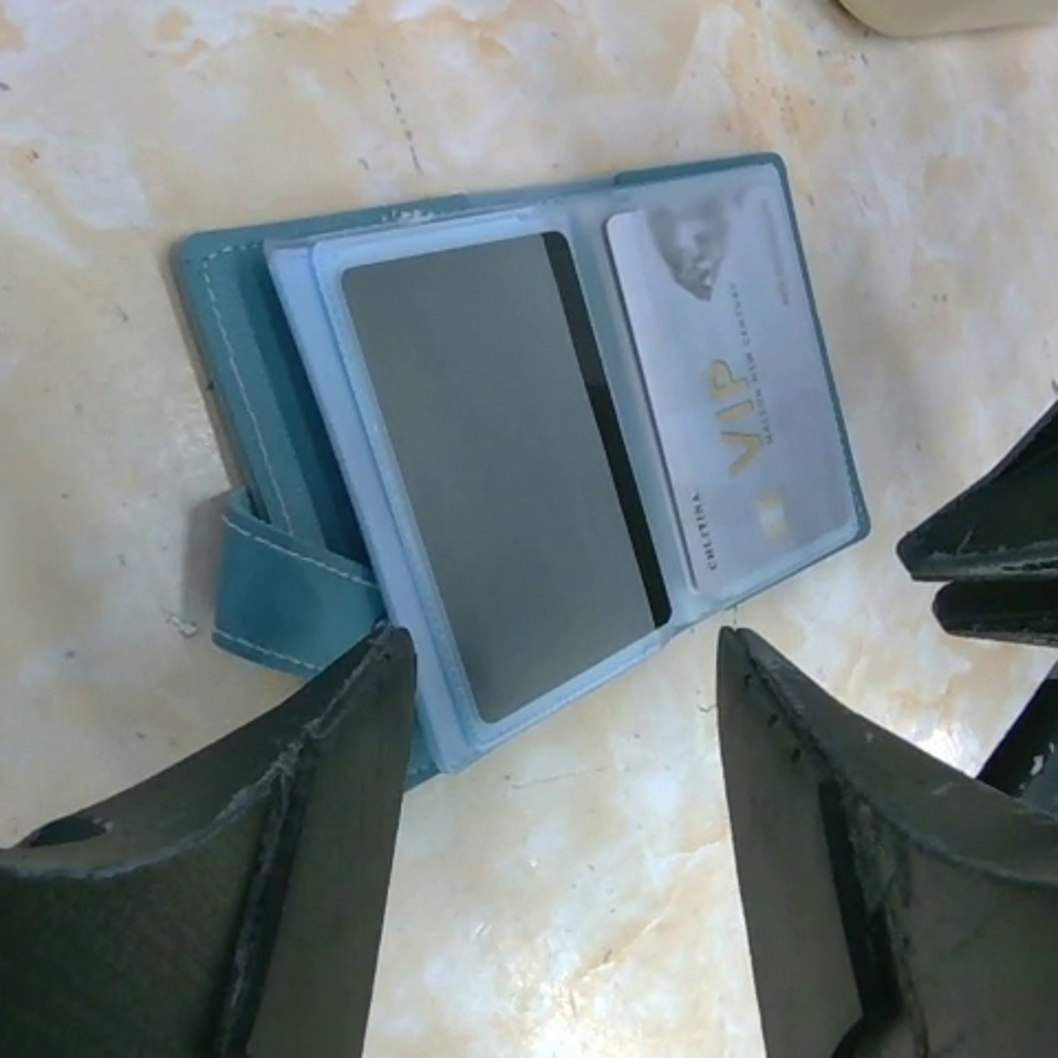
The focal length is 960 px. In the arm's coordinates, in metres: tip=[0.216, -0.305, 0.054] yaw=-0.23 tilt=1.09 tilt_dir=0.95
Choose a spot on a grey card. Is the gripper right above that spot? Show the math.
Grey card: at (472, 325)
Spot straight below the gripper: (463, 648)
Offset right in the image ~ -0.001 m
Offset up in the image ~ 0.059 m
Image right, in the arm's axes = (cos(yaw), sin(yaw)) = (cos(-0.23), sin(-0.23)) = (0.974, -0.228)
Image up, in the arm's axes = (-sin(yaw), cos(yaw)) = (0.228, 0.974)
Move = offset right * image right + offset up * image up = -0.001 * (0.974, -0.228) + 0.059 * (0.228, 0.974) = (0.012, 0.058) m
Goal = tip + move = (0.216, -0.305) + (0.012, 0.058) = (0.228, -0.247) m
Distance to move = sqrt(0.012**2 + 0.058**2) = 0.059 m
Lined up (within 0.02 m)? 0.059 >= 0.02, so no
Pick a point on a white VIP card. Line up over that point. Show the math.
White VIP card: at (713, 276)
Spot straight below the gripper: (463, 648)
Offset right in the image ~ 0.062 m
Offset up in the image ~ 0.082 m
Image right, in the arm's axes = (cos(yaw), sin(yaw)) = (cos(-0.23), sin(-0.23)) = (0.974, -0.228)
Image up, in the arm's axes = (-sin(yaw), cos(yaw)) = (0.228, 0.974)
Move = offset right * image right + offset up * image up = 0.062 * (0.974, -0.228) + 0.082 * (0.228, 0.974) = (0.079, 0.066) m
Goal = tip + move = (0.216, -0.305) + (0.079, 0.066) = (0.295, -0.239) m
Distance to move = sqrt(0.079**2 + 0.066**2) = 0.103 m
Lined up before moving (within 0.02 m)? 0.103 >= 0.02, so no
